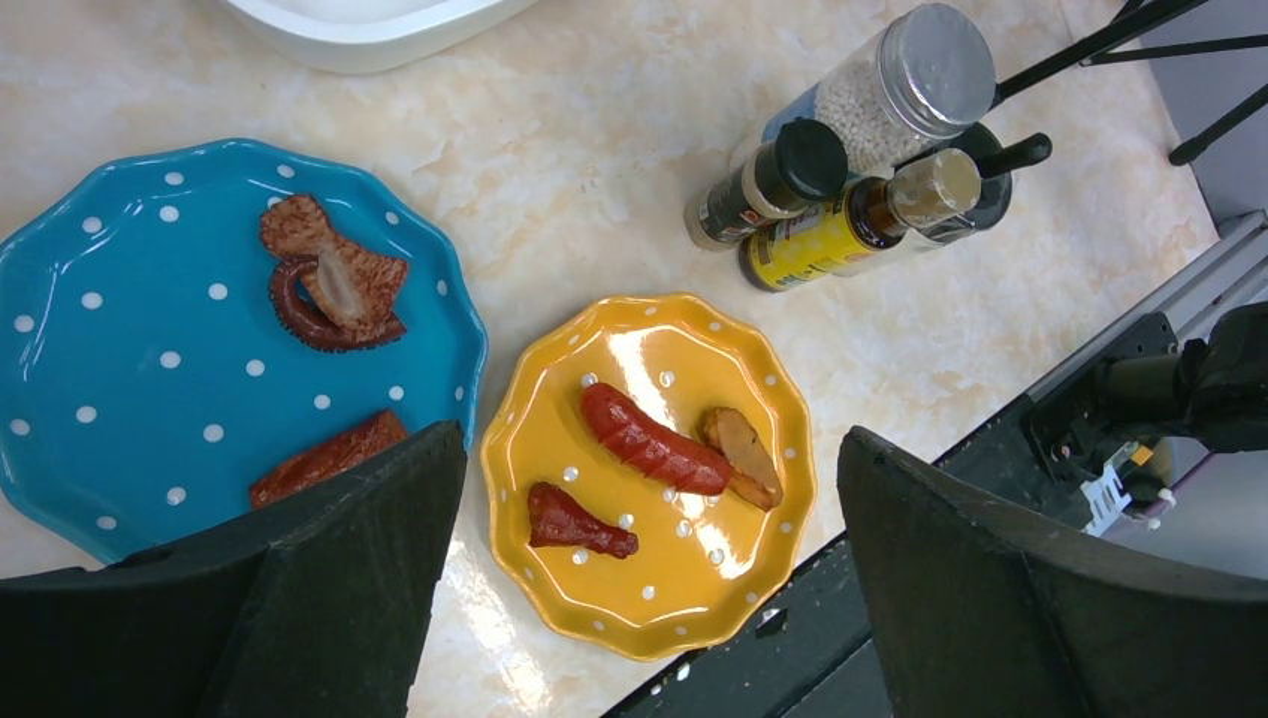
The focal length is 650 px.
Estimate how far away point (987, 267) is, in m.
0.491
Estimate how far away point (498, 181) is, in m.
0.356
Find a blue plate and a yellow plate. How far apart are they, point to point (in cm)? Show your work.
Blue plate: pixel (151, 374), depth ≈ 27.9 cm
Yellow plate: pixel (658, 584), depth ≈ 35.8 cm
Difference across the image ≈ 25.3 cm
Depth difference = 35.8 - 27.9 = 7.9 cm
Distance = √(difference across the image² + depth difference²) = √(25.3² + 7.9²) = 26.5 cm
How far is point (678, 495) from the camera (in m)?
0.367
